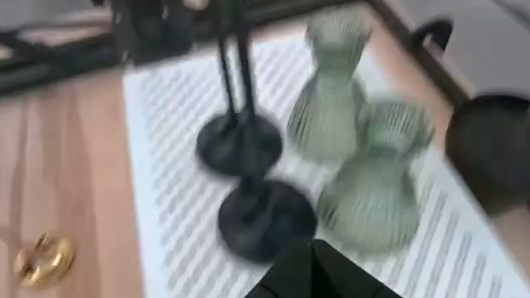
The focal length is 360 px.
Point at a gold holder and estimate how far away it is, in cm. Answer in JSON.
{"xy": [43, 263], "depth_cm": 40.1}
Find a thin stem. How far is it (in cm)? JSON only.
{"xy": [529, 120], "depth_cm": 33.6}
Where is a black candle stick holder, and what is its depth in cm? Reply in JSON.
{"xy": [266, 213], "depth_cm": 23.0}
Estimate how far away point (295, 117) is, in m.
0.275
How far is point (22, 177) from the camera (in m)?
0.482
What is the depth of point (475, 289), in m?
0.219
